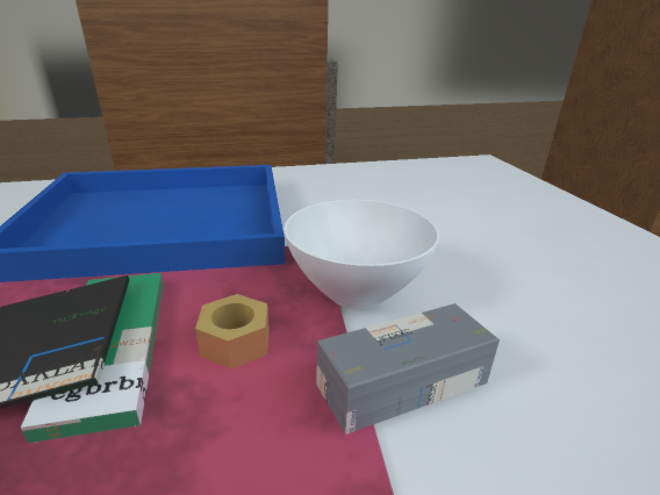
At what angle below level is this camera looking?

roughly 28 degrees

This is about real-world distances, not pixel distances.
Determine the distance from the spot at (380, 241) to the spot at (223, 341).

roughly 144 mm

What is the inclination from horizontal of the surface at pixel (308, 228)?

roughly 67 degrees

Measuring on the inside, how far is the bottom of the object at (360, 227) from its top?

roughly 49 mm

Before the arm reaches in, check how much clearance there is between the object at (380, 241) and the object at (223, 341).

roughly 31 mm

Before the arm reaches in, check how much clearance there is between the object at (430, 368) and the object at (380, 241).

roughly 24 mm

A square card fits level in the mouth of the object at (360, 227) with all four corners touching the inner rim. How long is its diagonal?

roughly 95 mm

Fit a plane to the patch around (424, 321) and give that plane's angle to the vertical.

roughly 90 degrees

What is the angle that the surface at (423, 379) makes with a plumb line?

roughly 0 degrees

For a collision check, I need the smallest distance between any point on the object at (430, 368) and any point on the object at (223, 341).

roughly 37 mm

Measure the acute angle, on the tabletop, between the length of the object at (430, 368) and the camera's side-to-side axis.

roughly 25 degrees

